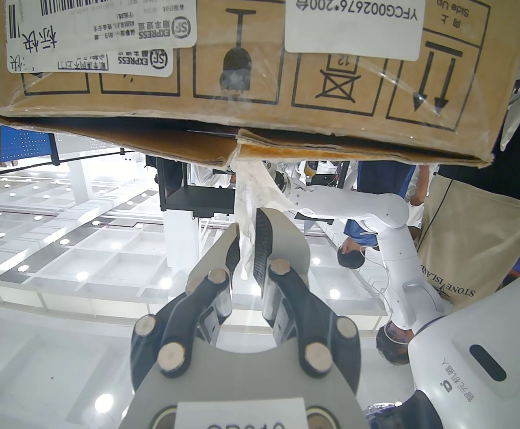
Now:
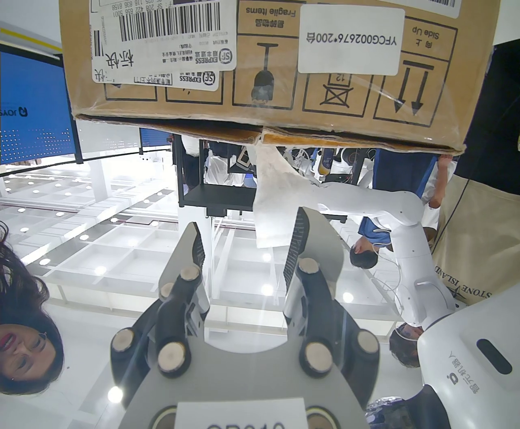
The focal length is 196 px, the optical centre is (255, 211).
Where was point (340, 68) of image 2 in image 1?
[343, 47]
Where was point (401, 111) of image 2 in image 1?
[421, 109]
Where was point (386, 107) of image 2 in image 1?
[403, 103]
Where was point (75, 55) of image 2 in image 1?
out of view
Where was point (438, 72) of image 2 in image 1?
[467, 60]
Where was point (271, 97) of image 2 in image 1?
[248, 86]
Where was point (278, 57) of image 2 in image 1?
[256, 30]
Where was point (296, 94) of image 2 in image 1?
[283, 83]
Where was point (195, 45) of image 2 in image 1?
[138, 13]
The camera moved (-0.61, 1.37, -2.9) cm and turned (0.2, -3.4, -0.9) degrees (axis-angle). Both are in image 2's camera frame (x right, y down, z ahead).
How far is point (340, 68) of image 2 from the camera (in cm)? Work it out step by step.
Match in image 1: (343, 47)
Lens distortion: too large to triangulate
Depth ≈ 9.3 cm
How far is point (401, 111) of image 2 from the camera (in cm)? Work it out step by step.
Match in image 1: (421, 109)
Lens distortion: too large to triangulate
Depth ≈ 9.8 cm
